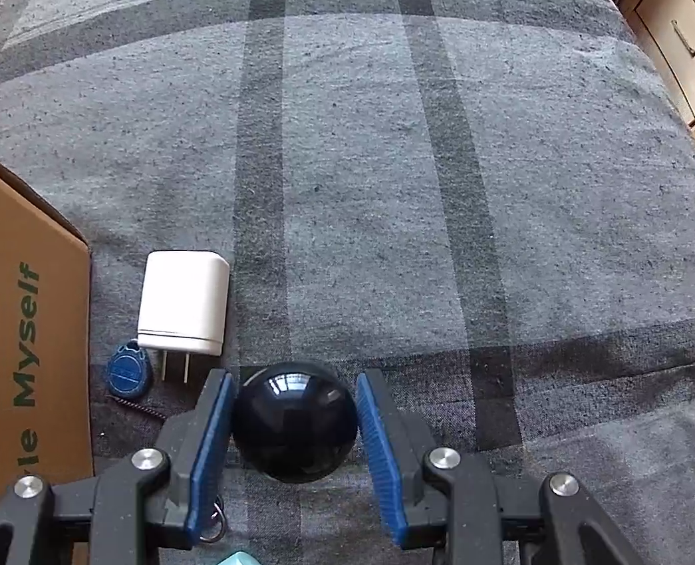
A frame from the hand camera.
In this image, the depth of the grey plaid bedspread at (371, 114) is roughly 0.236m.
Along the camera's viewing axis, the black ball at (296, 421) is 0.107m out.
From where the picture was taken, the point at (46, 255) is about 0.159m away.
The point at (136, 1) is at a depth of 0.259m.
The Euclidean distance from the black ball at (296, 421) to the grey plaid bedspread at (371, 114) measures 0.193m.
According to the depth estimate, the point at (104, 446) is 0.183m from the camera.
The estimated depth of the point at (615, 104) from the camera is 0.246m.
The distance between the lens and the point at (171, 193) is 0.219m.
